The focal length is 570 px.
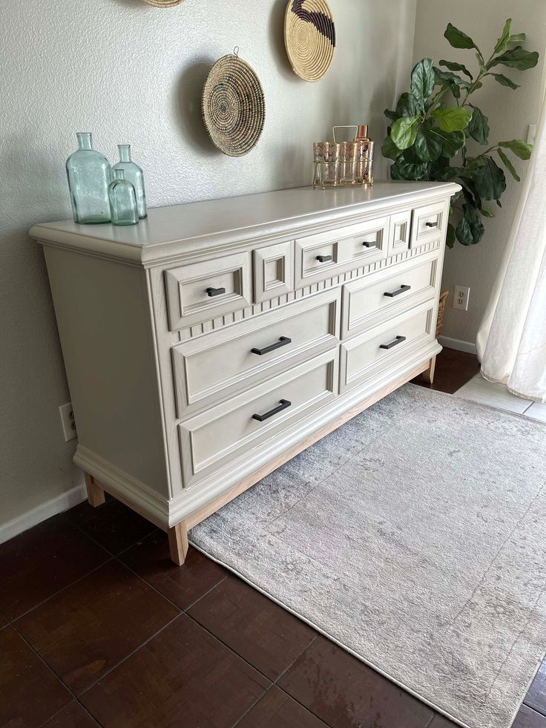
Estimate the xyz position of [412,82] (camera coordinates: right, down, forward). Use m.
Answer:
(0.59, -1.20, 2.42)

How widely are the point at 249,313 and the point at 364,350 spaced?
2.32 ft

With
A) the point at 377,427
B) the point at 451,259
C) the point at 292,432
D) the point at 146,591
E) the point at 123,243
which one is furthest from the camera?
the point at 451,259

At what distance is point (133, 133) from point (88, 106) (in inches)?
6.5

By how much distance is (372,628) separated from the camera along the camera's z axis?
1421mm

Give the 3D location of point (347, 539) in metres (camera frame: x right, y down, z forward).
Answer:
(0.22, 0.53, 1.72)

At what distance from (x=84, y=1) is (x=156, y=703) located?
179 centimetres

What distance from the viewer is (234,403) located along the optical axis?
64.2 inches

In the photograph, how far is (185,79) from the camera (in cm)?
188

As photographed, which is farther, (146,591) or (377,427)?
(377,427)

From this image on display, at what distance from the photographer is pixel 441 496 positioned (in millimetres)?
1906

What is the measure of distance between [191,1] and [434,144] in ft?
3.94

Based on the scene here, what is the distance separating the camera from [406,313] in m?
2.38

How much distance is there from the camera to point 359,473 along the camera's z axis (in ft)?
6.68

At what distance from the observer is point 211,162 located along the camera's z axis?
6.70 ft

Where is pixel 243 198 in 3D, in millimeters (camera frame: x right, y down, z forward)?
(-108, -609, 2098)

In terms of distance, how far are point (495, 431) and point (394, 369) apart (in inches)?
18.7

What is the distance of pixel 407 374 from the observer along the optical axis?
98.6 inches

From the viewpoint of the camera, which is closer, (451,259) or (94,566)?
(94,566)

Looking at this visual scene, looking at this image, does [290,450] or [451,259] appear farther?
[451,259]

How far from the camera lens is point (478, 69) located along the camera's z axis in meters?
2.69

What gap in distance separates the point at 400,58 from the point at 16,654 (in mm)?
2906

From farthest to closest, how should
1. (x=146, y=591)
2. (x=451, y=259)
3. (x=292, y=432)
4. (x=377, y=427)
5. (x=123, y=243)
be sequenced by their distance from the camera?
(x=451, y=259) > (x=377, y=427) > (x=292, y=432) > (x=146, y=591) > (x=123, y=243)
